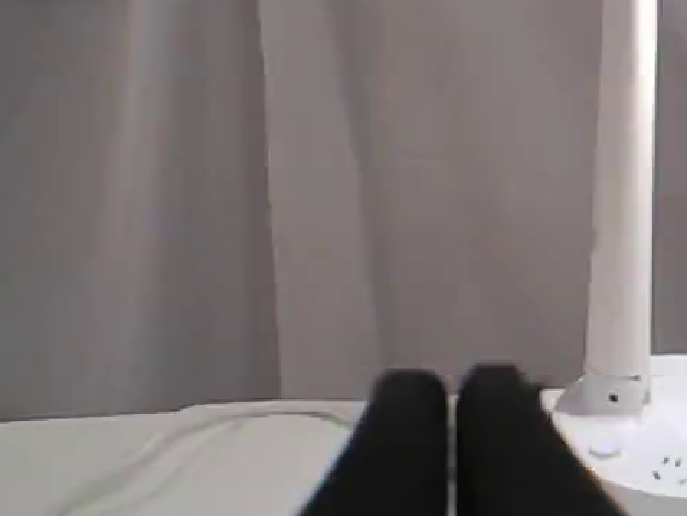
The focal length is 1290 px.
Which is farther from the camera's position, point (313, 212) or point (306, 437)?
point (313, 212)

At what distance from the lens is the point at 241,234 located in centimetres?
153.8

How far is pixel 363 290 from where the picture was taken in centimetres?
154.4

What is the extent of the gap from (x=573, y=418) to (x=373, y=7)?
2.716 ft

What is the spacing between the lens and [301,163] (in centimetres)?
150.2

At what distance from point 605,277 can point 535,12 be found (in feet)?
2.648

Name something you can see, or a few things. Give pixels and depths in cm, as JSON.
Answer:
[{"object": "lamp", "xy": [625, 140], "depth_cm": 62.6}]

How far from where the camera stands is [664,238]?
1.542m

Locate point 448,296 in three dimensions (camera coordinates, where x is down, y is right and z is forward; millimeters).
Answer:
(45, 124, 1533)

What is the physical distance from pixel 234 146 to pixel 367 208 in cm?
17.1

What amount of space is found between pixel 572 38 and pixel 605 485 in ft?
2.816

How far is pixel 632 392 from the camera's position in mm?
685

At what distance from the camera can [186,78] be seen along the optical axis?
1487 mm

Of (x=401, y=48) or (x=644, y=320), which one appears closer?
(x=644, y=320)

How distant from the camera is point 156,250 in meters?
1.563

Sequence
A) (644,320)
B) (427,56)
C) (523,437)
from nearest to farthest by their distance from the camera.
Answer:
(523,437), (644,320), (427,56)

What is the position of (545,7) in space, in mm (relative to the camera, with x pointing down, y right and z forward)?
(-277, 223, 1411)

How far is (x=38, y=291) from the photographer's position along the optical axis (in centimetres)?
160.9
